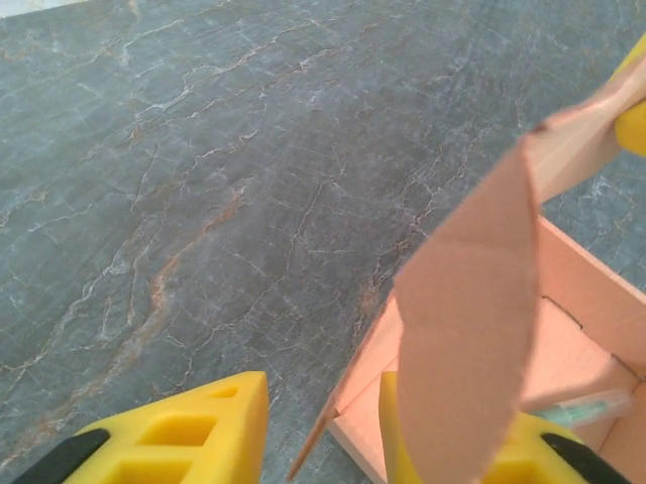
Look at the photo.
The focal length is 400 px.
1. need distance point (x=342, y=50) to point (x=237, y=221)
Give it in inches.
Around 7.7 inches
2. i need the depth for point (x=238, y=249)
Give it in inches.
Around 9.0 inches
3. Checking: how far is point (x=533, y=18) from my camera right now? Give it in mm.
Around 408 millimetres
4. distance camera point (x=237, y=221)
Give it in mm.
Around 239 millimetres
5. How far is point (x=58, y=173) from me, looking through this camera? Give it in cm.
Around 24.0 centimetres
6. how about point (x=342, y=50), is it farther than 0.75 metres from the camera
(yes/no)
No
